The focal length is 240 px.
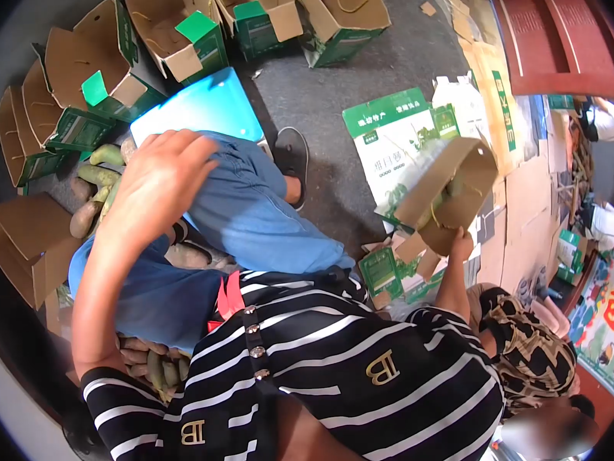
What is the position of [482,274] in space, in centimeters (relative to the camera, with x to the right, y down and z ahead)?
(97.4, 24.7, 103.1)

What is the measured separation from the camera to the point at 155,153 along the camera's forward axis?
0.17 meters

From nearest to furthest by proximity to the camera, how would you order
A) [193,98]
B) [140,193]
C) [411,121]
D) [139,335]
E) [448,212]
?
[140,193]
[139,335]
[193,98]
[448,212]
[411,121]

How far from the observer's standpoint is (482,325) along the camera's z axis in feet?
1.53

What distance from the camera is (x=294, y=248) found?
37.0 cm

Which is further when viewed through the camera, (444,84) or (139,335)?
(444,84)

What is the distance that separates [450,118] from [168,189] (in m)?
0.96

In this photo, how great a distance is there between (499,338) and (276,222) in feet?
1.85

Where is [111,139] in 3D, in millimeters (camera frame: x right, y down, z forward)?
(-627, -287, 521)

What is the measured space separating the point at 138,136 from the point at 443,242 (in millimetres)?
927

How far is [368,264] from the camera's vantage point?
2.759 feet

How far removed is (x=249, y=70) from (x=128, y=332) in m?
0.71

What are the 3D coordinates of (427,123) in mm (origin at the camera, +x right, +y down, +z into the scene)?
(443, -390, 724)

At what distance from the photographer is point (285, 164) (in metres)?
0.61

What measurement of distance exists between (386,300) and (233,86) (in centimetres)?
92.4

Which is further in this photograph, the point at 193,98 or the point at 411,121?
the point at 411,121

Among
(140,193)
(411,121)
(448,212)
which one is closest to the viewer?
(140,193)

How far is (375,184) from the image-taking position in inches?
29.95

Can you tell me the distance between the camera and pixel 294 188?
1.976ft

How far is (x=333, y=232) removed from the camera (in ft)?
2.56

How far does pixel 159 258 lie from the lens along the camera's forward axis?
1.390ft

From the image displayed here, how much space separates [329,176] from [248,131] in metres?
0.29
